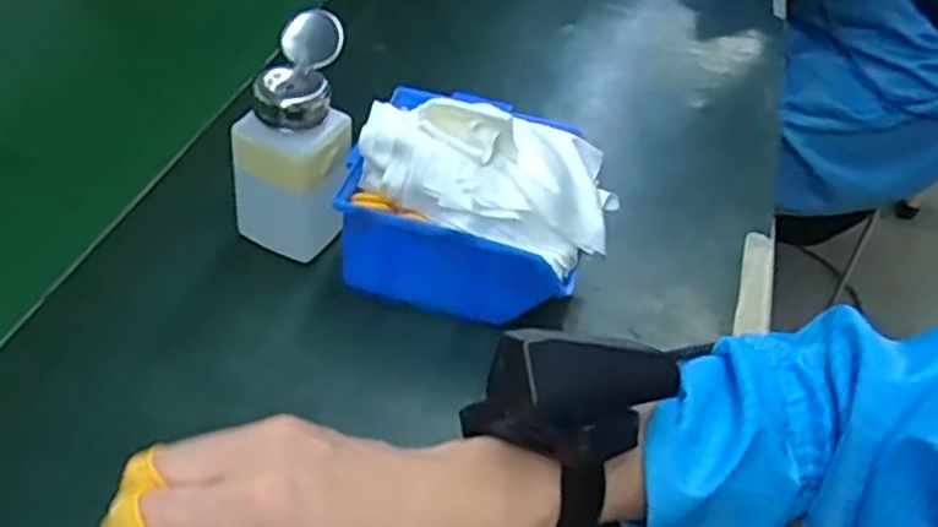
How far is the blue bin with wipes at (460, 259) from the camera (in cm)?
49.7
